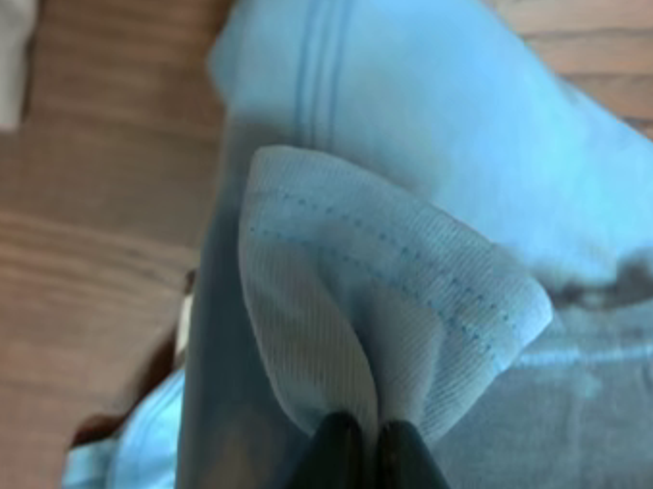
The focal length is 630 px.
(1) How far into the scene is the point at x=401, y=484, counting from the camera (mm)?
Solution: 70 mm
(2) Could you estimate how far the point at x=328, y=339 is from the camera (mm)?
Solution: 118 mm
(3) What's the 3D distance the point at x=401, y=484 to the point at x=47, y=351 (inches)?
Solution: 8.2 in
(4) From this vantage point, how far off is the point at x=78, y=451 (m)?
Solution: 0.253 m
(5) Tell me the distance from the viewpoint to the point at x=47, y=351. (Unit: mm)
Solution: 244 mm
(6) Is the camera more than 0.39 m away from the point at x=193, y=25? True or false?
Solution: false
